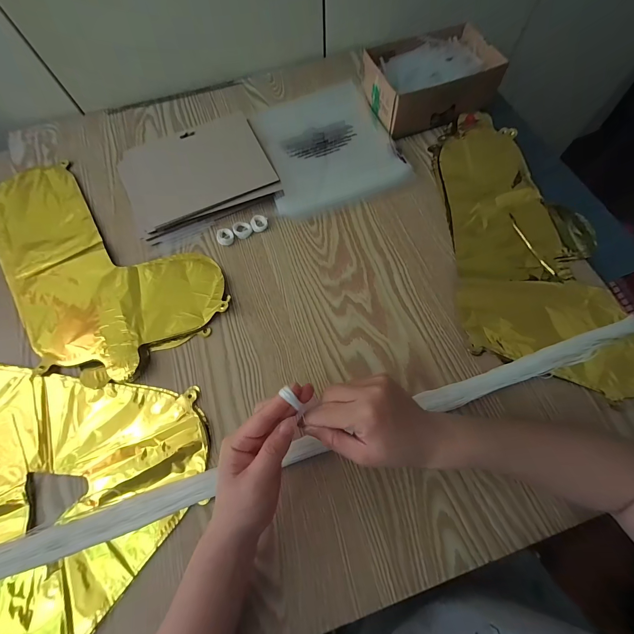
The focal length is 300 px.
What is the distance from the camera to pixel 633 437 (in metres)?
0.322

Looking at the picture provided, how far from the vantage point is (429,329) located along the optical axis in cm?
37.6

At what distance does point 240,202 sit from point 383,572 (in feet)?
1.593

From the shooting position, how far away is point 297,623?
27.8cm

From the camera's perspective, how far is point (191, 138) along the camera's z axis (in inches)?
19.19

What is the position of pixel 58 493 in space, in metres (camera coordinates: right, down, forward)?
(-0.280, 0.191, 0.323)

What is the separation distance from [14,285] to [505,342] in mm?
652

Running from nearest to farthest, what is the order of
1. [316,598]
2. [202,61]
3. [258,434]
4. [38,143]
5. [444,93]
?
1. [258,434]
2. [316,598]
3. [444,93]
4. [38,143]
5. [202,61]

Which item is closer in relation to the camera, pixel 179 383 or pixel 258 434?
pixel 258 434

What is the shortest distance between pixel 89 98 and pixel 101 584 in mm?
728

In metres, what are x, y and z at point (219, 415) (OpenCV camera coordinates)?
(-0.114, 0.115, 0.349)

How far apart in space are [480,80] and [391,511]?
0.607m

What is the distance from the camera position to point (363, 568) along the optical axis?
291 mm

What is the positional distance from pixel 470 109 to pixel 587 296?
0.341 meters

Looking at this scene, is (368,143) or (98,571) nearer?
(98,571)

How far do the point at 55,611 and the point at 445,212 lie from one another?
636 millimetres

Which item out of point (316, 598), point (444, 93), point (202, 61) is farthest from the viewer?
point (202, 61)

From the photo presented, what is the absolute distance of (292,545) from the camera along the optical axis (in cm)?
30.1

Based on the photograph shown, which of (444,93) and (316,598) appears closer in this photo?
(316,598)

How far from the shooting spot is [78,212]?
0.462 meters

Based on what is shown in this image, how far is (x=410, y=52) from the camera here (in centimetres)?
48.1

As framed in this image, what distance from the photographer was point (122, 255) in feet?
1.412

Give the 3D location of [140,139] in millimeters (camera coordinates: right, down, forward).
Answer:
(-308, -309, 520)
